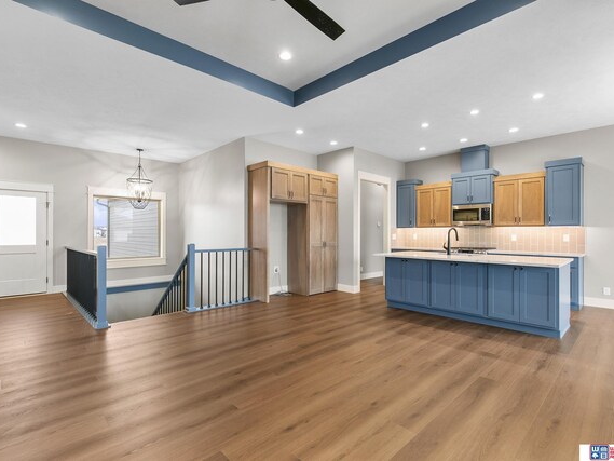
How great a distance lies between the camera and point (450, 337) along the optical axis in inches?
146

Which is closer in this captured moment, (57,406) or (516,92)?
(57,406)

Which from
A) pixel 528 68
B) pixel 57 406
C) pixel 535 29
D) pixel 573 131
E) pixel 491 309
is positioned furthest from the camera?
pixel 573 131

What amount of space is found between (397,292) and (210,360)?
3.16 metres

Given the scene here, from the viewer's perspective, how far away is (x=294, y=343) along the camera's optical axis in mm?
3405

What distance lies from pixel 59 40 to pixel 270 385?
3.59 m

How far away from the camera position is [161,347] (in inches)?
129

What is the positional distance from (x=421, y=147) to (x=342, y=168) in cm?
171

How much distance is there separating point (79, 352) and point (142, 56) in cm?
308

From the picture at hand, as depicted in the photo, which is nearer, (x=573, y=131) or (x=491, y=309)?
(x=491, y=309)

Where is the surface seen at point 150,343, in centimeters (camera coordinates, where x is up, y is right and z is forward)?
(-126, -174, 336)

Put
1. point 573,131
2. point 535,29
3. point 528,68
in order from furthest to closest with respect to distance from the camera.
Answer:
point 573,131
point 528,68
point 535,29

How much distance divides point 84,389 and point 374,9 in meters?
3.98

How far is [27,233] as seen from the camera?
5698 millimetres

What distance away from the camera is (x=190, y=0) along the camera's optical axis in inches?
78.8

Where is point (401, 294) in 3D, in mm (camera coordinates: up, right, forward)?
(-1015, 1507, 4955)

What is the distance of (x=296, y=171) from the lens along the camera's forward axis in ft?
18.9

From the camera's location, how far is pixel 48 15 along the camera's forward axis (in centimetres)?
244

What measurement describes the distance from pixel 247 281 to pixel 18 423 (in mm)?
3934

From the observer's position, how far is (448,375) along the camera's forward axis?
2.72m

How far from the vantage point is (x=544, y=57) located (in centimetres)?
322

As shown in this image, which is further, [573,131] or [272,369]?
[573,131]

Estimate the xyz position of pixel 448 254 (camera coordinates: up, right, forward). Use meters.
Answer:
(-0.36, 2.15, 4.77)
